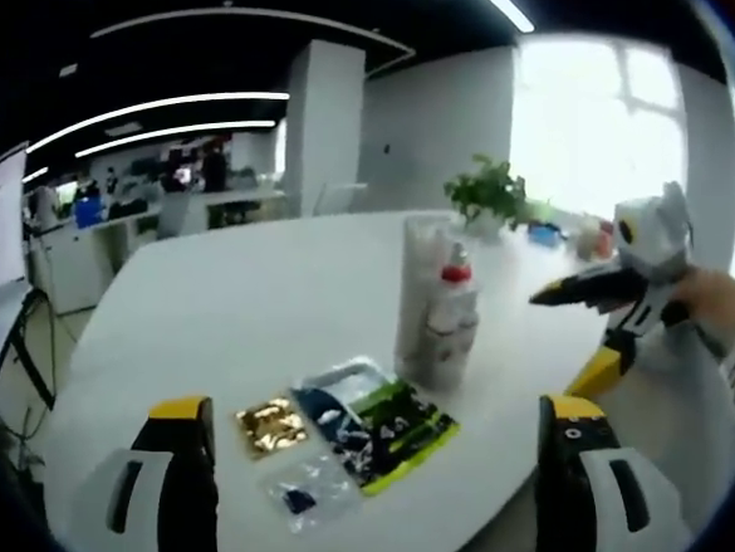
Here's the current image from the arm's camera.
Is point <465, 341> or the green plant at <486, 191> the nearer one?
point <465, 341>
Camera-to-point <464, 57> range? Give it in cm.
209.9
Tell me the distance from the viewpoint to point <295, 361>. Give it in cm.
32.1
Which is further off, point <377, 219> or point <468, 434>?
point <377, 219>
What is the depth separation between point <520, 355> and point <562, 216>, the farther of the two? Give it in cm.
150.0
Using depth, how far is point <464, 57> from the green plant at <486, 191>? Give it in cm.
250.6
